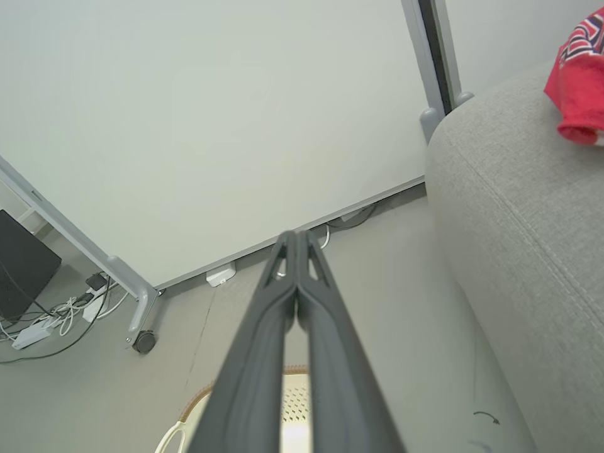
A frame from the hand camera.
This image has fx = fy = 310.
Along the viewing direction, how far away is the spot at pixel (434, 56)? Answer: About 24.5 inches from the camera.
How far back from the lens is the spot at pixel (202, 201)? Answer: 31.5 inches, roughly.
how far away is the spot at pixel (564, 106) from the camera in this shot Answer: The camera is 8.5 inches from the spot at pixel (564, 106).
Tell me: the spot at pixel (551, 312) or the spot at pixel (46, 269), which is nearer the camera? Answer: Going with the spot at pixel (551, 312).
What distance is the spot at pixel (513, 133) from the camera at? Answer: The camera is 12.2 inches from the spot at pixel (513, 133).
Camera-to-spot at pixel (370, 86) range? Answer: Maybe 25.4 inches.
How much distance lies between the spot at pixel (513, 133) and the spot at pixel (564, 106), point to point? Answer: ~3.9 inches
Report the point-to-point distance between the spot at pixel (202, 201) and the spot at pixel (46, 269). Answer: Straight line: 67.9 inches.
